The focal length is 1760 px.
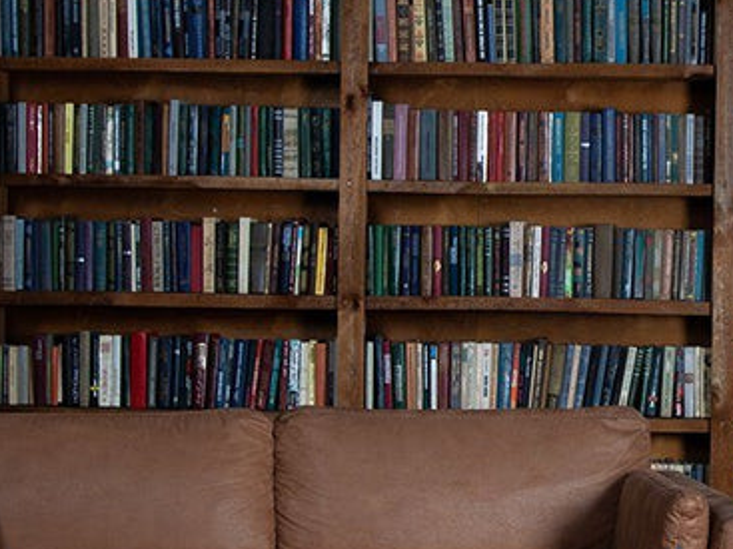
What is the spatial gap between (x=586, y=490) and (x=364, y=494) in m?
0.57

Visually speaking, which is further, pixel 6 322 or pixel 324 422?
pixel 6 322

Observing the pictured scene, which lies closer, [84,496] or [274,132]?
[84,496]

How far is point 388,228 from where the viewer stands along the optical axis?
530 cm

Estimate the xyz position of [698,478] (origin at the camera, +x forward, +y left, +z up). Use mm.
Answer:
(5317, -1014, -625)

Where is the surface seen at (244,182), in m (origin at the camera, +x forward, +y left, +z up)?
(5.30, 0.36, 0.27)

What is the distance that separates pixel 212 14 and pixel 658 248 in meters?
1.51

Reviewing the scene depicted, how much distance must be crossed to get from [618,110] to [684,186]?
39cm

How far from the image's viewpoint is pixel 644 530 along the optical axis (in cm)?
417

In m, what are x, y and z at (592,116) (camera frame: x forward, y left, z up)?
(5.24, -0.68, 0.47)

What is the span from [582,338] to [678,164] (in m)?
0.67

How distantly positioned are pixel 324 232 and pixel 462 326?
0.56m

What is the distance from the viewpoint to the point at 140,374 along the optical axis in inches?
211

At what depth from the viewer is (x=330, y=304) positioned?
5.30 meters

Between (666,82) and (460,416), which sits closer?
(460,416)

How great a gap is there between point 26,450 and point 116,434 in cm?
22

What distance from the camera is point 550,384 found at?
17.3 feet

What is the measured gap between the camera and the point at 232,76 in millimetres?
5638

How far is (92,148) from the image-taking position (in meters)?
5.39

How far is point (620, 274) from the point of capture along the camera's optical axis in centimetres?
526

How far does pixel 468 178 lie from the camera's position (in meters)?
5.30
